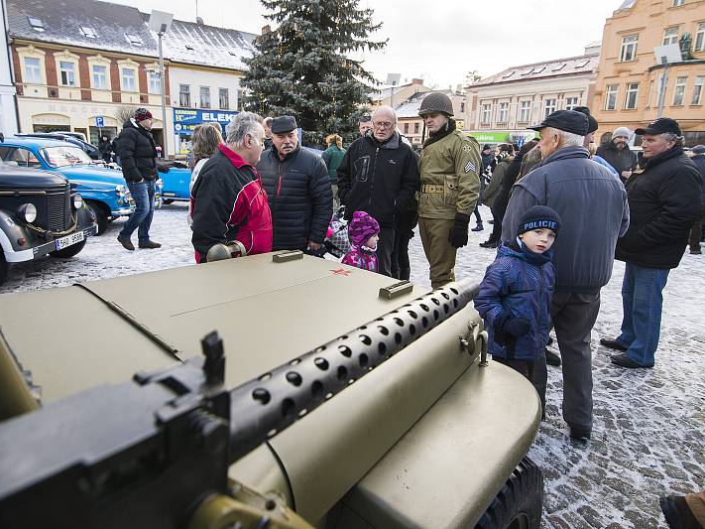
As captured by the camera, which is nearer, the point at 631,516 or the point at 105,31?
the point at 631,516

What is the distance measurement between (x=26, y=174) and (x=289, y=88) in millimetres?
10341

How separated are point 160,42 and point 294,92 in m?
4.22

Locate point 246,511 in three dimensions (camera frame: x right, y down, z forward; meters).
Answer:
(-0.14, 0.33, 0.58)

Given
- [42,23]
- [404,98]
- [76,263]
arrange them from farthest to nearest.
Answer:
[404,98]
[42,23]
[76,263]

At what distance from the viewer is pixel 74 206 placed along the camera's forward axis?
655 cm

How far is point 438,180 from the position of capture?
4.38 metres

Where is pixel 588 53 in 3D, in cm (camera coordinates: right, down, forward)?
(2225, -1989, 4057)

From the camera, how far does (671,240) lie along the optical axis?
139 inches

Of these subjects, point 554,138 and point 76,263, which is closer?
point 554,138

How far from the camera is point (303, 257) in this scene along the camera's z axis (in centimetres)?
226

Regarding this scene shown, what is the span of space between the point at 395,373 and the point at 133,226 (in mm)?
6846

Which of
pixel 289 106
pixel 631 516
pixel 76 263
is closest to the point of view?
pixel 631 516

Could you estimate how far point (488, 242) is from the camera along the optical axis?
816 centimetres

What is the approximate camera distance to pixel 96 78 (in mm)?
32624

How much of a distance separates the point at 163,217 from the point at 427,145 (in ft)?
25.6

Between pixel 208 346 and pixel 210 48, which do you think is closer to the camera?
pixel 208 346

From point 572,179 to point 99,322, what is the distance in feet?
8.26

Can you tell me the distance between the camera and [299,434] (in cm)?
99

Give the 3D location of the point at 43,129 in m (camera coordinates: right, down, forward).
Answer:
(-21.54, -9.41, 31.42)

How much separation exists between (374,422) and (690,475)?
8.35 feet

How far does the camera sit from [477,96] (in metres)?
44.7

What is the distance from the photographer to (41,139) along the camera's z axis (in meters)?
8.69
